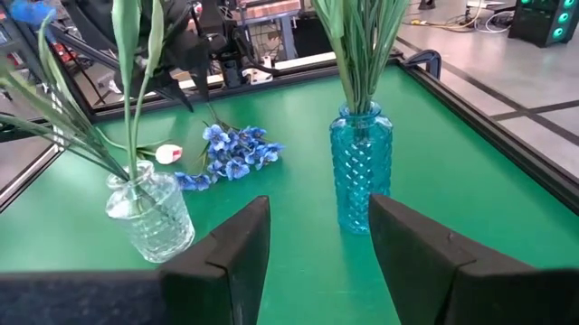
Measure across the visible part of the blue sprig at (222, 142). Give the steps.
True size ≈ 8.4 cm
Edge pixels: (216, 122), (235, 179)
Size in the image = √((235 − 216)² + (179 − 122)²) = 60 px
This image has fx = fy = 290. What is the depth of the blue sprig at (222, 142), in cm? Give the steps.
Distance = focal length × true size / size in the image = 290 × 8.4 / 60 = 40.6 cm
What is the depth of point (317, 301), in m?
0.258
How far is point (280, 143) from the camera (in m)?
0.491
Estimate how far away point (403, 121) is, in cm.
47.8
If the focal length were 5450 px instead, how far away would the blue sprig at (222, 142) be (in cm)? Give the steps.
Distance = focal length × true size / size in the image = 5450 × 8.4 / 60 = 763.0 cm
